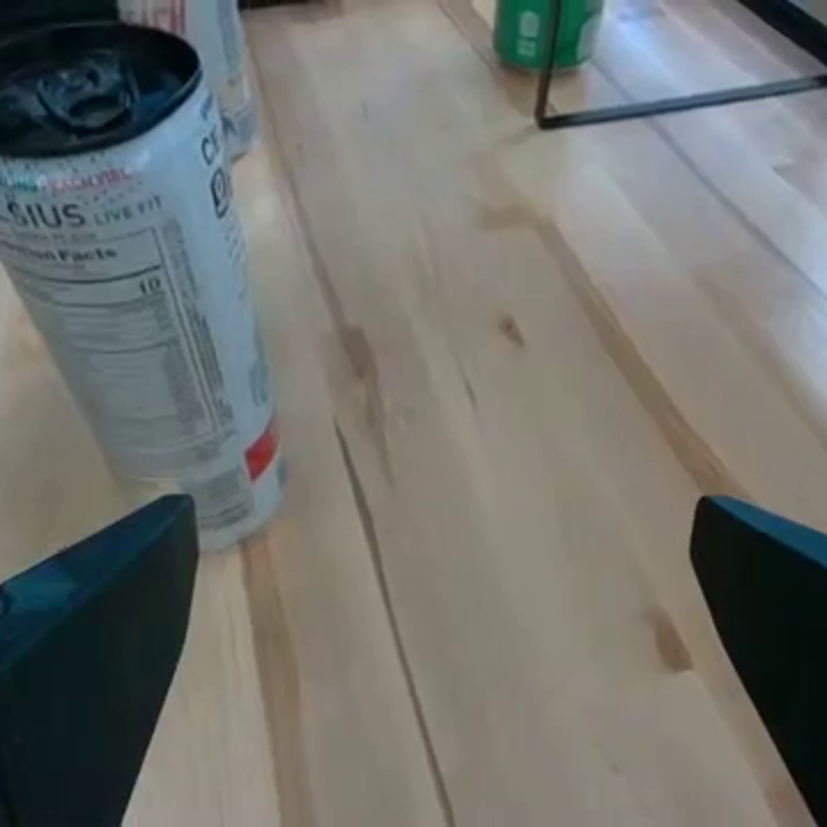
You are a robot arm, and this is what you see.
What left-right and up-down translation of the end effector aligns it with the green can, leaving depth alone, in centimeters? right by 6.8, then up by 10.4
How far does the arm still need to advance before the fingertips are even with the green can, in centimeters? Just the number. 40.1
